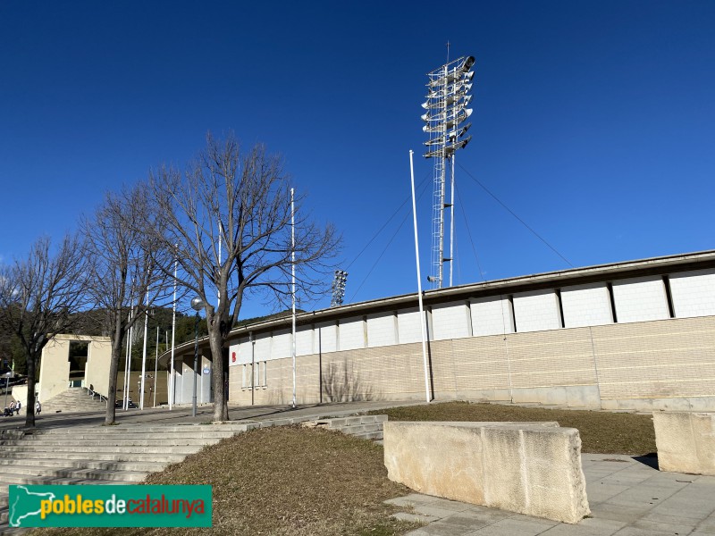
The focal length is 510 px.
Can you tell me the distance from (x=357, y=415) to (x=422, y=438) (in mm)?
6628

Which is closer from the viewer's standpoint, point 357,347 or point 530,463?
point 530,463

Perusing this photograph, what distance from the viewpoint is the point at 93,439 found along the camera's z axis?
599 inches

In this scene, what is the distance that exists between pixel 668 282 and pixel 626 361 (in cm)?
387

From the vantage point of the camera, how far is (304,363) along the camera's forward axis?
32812mm

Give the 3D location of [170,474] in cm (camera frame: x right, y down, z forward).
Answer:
(-371, 410, 1002)

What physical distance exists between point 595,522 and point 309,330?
2729 cm

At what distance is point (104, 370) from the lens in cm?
6284

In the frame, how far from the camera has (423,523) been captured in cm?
657

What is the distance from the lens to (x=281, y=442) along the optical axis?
37.7ft

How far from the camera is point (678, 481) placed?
9055 millimetres

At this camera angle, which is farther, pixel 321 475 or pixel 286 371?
pixel 286 371

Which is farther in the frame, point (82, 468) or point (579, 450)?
point (82, 468)

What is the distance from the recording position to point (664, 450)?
1017cm

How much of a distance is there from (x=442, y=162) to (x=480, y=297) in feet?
45.7

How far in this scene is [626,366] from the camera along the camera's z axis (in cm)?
2205

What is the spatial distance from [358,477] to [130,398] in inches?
2409

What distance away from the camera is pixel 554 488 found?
6527mm

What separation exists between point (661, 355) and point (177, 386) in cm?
4541

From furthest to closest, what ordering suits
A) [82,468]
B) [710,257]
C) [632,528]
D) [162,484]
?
1. [710,257]
2. [82,468]
3. [162,484]
4. [632,528]

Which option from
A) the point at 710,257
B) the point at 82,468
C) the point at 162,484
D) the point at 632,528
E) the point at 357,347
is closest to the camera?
the point at 632,528

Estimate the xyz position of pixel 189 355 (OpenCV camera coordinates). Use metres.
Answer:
(-17.48, 9.09, 52.75)

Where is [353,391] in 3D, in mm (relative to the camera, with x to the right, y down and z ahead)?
(-236, 7279, 29734)
